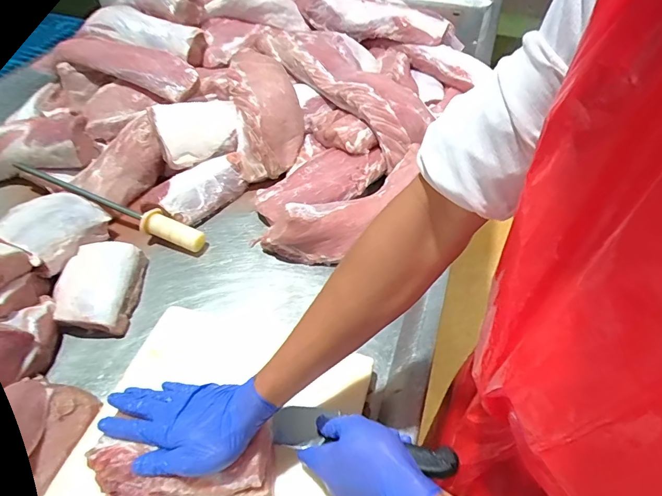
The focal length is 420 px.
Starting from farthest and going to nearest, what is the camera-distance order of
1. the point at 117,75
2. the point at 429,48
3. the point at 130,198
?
the point at 429,48, the point at 117,75, the point at 130,198

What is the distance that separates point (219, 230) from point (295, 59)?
0.38 m

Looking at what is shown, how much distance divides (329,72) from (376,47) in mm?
270

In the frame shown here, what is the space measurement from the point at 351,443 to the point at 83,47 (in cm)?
97.6

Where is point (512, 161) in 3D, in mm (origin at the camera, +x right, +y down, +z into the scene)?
(120, -57, 274)

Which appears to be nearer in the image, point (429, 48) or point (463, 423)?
point (463, 423)

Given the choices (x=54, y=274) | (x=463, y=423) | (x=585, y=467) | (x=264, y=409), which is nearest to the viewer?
(x=585, y=467)

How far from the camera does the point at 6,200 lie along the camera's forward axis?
811 millimetres

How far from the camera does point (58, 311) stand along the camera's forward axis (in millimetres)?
576

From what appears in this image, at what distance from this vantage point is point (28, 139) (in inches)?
30.31

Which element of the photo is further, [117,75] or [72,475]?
[117,75]

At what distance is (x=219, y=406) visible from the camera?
410mm

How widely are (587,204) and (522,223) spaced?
1.69 inches

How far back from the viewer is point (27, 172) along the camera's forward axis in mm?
785

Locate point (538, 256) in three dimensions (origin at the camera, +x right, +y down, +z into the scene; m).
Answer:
(0.123, 0.005, 0.245)

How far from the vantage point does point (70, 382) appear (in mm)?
549

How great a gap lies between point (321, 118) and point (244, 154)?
6.61 inches

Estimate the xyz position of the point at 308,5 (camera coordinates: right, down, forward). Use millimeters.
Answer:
(-55, -577, 989)

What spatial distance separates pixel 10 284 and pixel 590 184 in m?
0.68

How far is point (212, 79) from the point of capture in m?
0.88

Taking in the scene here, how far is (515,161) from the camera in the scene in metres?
0.27

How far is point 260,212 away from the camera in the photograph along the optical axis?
743 millimetres

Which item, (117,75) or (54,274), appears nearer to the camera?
(54,274)
